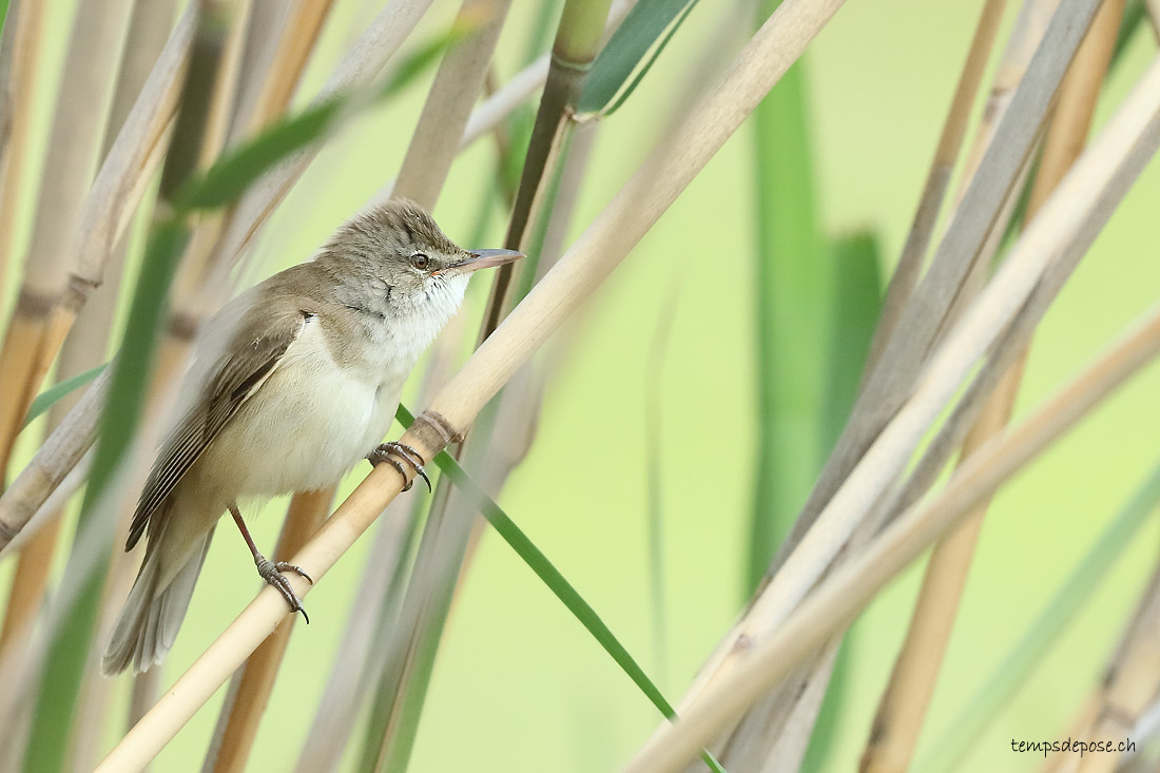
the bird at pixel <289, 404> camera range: 44.1 cm
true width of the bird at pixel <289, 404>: 7.5 cm
